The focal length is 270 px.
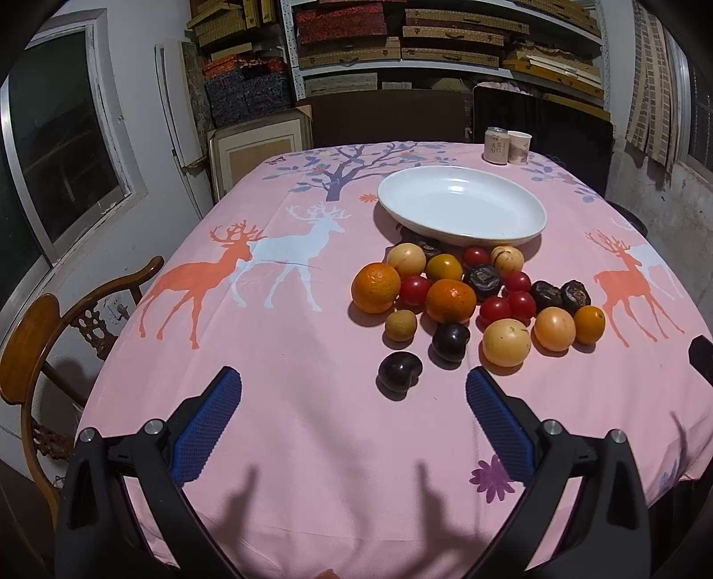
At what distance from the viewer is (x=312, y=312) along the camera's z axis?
26.6 centimetres

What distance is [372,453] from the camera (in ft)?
0.541

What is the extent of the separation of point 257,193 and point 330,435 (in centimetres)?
48.2

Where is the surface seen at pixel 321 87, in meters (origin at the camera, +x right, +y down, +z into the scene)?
(-0.171, -1.133, 1.184)

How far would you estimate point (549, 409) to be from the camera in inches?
6.41

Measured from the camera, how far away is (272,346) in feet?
0.785

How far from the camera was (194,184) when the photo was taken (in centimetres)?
135.3

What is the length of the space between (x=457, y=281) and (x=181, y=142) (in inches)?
65.08

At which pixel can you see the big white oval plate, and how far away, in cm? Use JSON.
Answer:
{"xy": [461, 207], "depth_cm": 38.4}

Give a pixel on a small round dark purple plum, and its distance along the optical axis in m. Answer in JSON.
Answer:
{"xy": [400, 371], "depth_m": 0.187}

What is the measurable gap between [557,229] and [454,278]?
26.5 cm

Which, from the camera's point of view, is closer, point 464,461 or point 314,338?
point 464,461

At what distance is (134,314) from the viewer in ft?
0.946

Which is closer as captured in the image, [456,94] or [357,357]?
[357,357]

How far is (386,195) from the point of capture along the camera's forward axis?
387mm

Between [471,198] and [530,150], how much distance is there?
3.980 ft

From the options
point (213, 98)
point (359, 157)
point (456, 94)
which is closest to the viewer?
point (359, 157)

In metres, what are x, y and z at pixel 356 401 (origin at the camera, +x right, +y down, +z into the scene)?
(0.003, 0.082, 0.196)

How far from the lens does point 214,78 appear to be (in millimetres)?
1142
